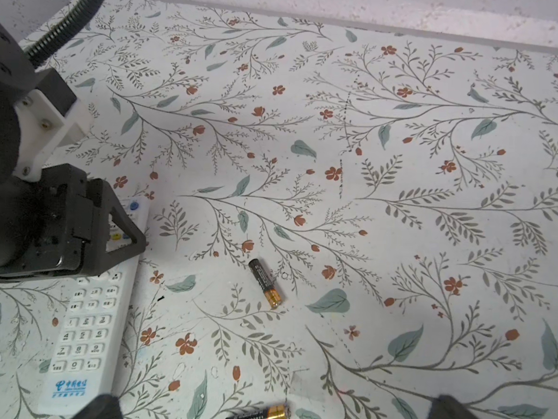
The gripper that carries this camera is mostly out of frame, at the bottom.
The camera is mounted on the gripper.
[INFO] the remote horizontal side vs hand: left
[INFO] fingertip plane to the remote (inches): 5.2
